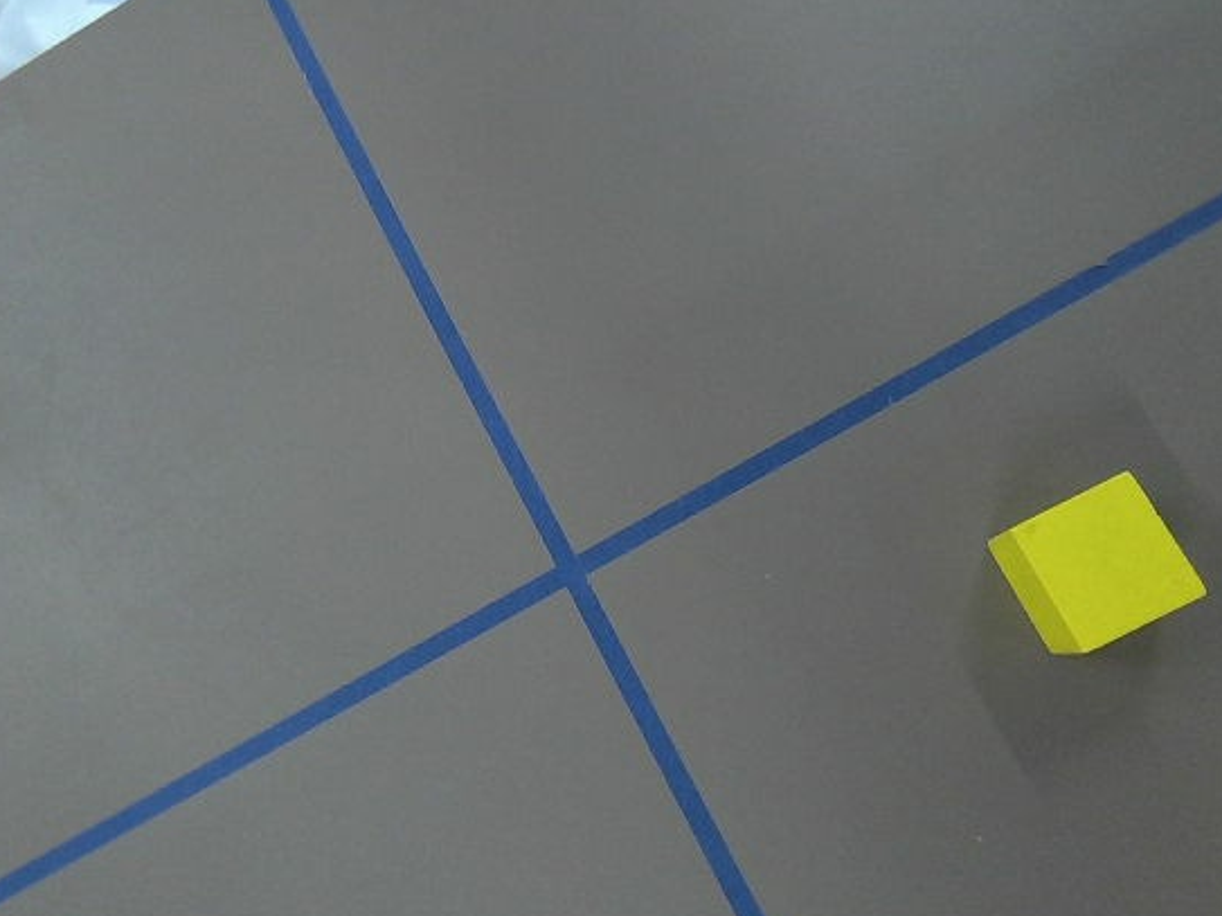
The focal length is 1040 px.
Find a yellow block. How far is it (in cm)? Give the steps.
Position in the image: (1097, 566)
Endpoints: (1023, 604), (1168, 531)
Apparent span = √((1168 − 1023)² + (604 − 531)²) = 162 px
Real span ≈ 6.0 cm
Depth = focal length × real span ÷ apparent span = 1040 × 6.0 ÷ 162 = 38.5 cm
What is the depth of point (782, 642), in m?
0.451
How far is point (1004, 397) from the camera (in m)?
0.453
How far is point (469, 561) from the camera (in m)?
0.485
